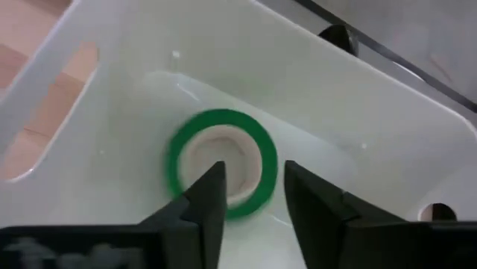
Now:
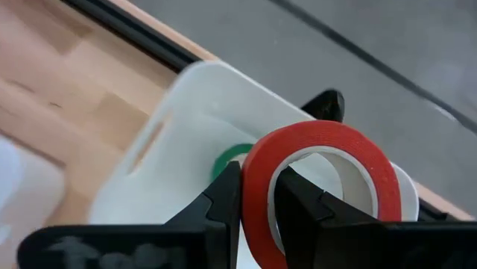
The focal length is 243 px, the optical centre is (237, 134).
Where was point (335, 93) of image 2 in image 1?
[342, 27]
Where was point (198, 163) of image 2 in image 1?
[159, 142]
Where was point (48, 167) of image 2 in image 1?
out of view
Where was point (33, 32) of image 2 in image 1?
out of view
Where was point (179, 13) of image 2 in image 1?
out of view
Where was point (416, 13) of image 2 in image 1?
out of view
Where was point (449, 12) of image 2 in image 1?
out of view
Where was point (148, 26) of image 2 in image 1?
out of view
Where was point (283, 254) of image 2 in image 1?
on the gripper
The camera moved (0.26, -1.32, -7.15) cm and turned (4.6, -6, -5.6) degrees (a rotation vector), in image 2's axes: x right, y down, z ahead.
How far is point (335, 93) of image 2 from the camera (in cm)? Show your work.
Match in image 1: (342, 27)
Lens distortion: small
Corrected for the turn = (342, 27) rotated by (-4.6, 6, 5.6) degrees = (379, 57)
Shift in x = 379 − 335 = 44 px
Pixels from centre = 379 − 237 = 142 px
Depth = (focal length × move right − pixels from centre × move ahead) ÷ shift = (243 × 0.26 − 142 × (-7.15)) ÷ 44 = (63.18 − (-1015.3)) ÷ 44 = 1078.48 ÷ 44 = 24.5 cm
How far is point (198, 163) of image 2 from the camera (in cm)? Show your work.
Match in image 1: (159, 142)
Lens distortion: small
Corrected for the turn = (159, 142) rotated by (-4.6, 6, 5.6) degrees = (185, 155)
Shift in x = 185 − 198 = -13 px
Pixels from centre = 185 − 237 = -52 px
Depth = (focal length × move right − pixels from centre × move ahead) ÷ shift = (243 × 0.26 − (-52) × (-7.15)) ÷ (-13) = (63.18 − 371.8) ÷ (-13) = -308.62 ÷ (-13) = 23.7 cm
